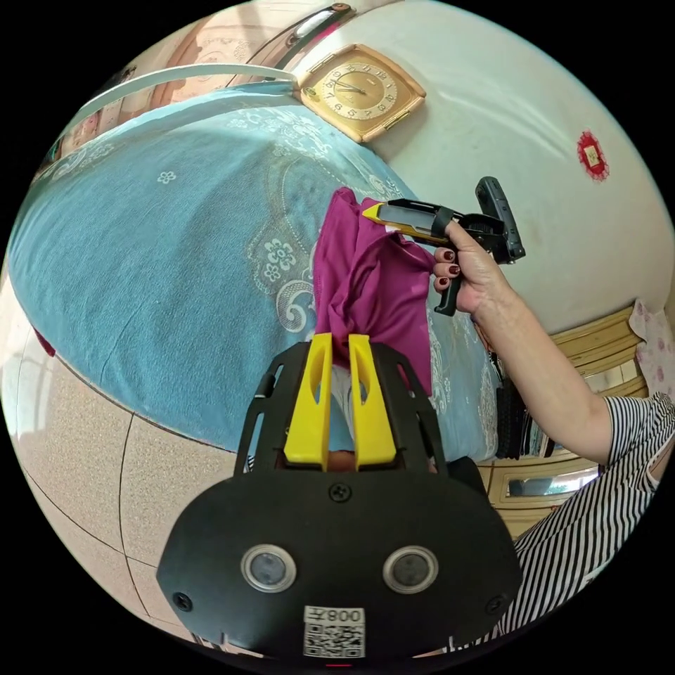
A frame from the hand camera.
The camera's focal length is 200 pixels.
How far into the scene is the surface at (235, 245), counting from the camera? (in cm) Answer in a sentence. It's about 19.6 cm away.
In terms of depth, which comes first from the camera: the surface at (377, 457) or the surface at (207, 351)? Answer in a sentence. The surface at (377, 457) is the nearer one.
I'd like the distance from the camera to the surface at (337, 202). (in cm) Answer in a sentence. That's 32.7 cm.
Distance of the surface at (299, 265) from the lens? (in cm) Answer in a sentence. Its depth is about 25.7 cm.
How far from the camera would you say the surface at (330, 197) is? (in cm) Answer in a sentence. It's 35.2 cm away.
